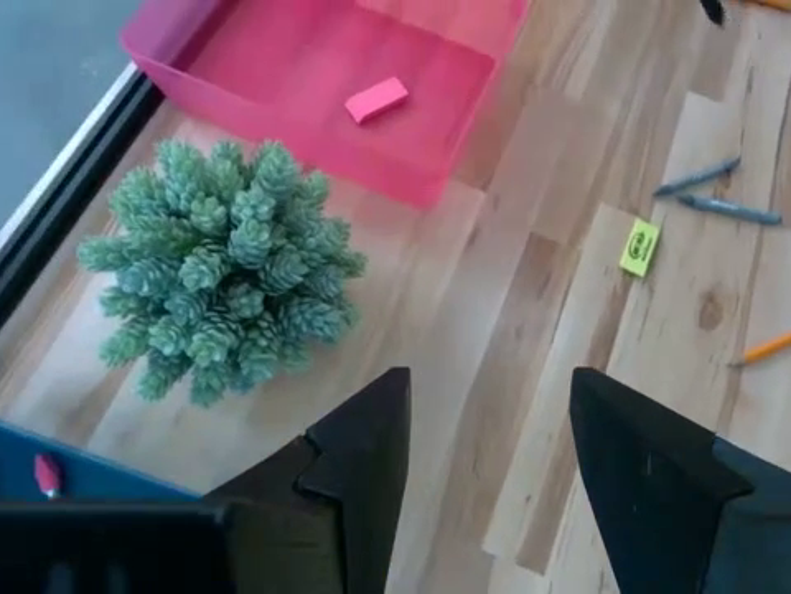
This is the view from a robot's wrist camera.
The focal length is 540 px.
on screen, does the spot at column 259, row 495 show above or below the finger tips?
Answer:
below
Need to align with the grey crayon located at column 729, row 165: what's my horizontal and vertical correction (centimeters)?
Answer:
right 22.5 cm; up 1.0 cm
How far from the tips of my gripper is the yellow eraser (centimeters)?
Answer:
34.4 cm
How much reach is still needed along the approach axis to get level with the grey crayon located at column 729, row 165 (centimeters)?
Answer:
36.8 cm
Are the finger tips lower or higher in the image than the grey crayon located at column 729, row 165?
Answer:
lower
